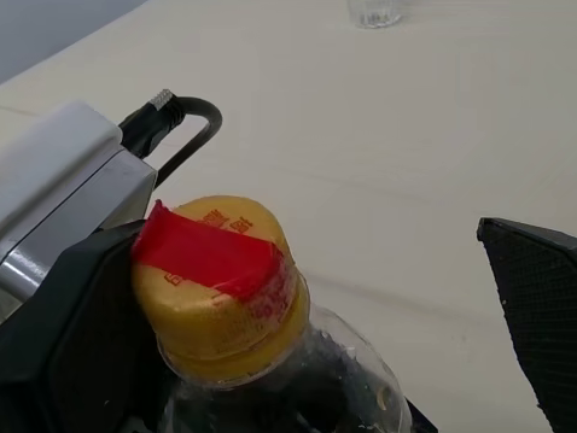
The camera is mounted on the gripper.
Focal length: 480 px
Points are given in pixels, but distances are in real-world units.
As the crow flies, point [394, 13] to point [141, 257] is 54.9 cm.
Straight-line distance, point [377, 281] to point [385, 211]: 6.3 cm.
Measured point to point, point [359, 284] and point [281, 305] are 21.9 cm apart.
